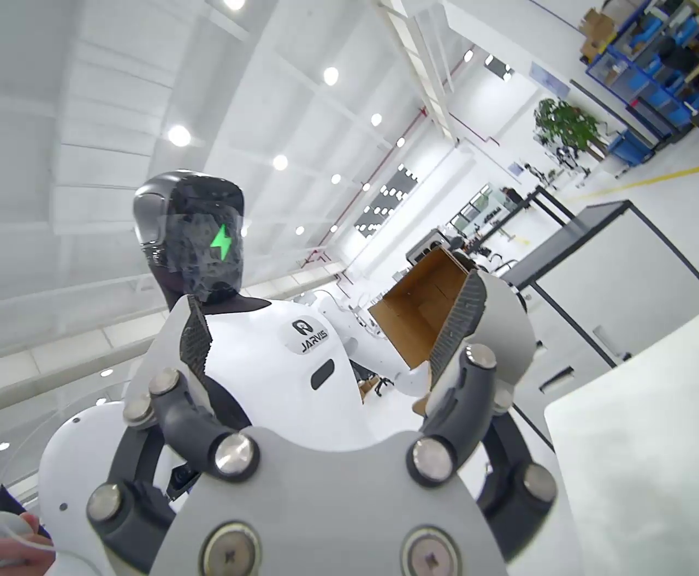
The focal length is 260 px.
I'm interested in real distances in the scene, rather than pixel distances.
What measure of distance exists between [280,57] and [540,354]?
4850 mm

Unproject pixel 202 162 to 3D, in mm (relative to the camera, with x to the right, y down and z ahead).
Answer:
(-2250, -1914, 4173)

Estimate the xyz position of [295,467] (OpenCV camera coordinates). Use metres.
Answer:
(-0.009, 0.039, 0.053)

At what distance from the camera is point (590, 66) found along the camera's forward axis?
3262 mm

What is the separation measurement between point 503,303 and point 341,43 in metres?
5.753

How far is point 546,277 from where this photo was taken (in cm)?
89.1

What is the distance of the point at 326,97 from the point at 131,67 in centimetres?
298.2

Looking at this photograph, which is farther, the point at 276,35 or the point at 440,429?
the point at 276,35

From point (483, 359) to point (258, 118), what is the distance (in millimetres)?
5097

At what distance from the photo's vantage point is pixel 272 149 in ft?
15.516

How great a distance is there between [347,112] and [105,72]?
3.856 meters

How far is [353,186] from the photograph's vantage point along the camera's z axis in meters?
7.122

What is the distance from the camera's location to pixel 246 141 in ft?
14.158

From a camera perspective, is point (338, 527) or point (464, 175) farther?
point (464, 175)

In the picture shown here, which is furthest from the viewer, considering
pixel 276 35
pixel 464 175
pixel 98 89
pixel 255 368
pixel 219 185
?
pixel 464 175

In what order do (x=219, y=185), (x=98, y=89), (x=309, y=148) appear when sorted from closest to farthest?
(x=219, y=185) < (x=98, y=89) < (x=309, y=148)

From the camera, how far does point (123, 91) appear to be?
289.0 cm

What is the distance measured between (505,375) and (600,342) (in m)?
1.161

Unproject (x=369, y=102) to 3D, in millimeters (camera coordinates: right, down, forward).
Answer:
(597, -3793, 5459)

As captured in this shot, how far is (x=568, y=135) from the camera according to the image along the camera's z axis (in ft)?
14.183

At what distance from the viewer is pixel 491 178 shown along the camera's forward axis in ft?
20.820

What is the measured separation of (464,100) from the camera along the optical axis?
6.275 m
